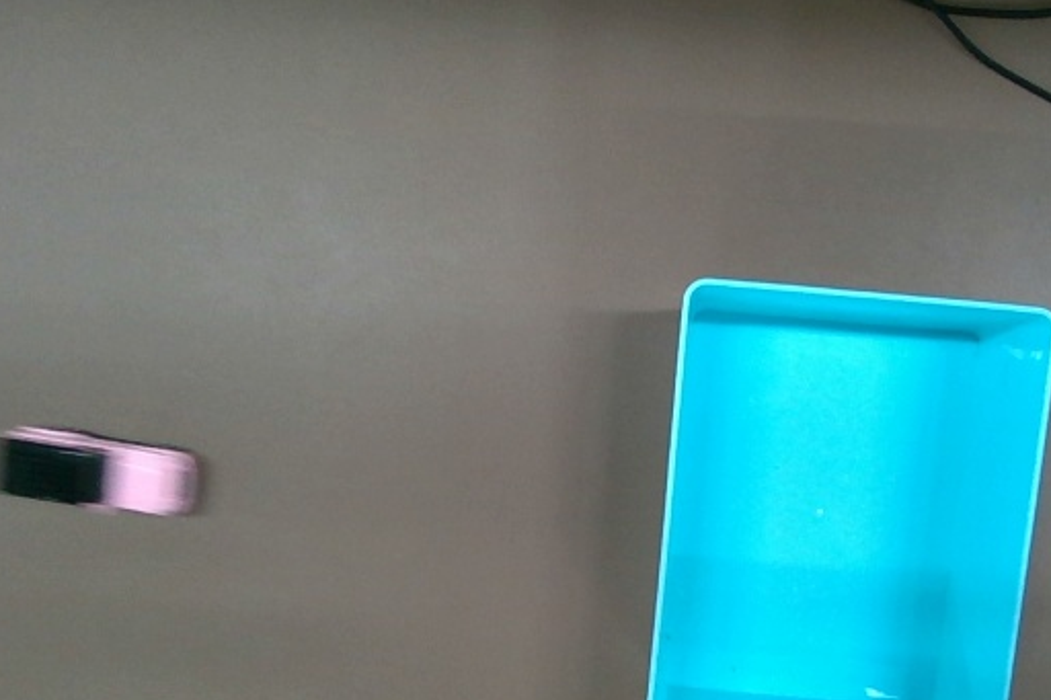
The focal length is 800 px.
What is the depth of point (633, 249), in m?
0.61
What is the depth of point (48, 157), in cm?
60.9
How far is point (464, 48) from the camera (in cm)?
59.5
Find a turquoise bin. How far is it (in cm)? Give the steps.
Pixel: (861, 430)
Edges: (666, 514), (1028, 548)
Span in the image = √((1028 − 666)² + (548 − 514)²) = 364 px
Real span ≈ 25.8 cm
Depth = focal length × real span / span in the image = 800 × 25.8 / 364 = 56.7 cm
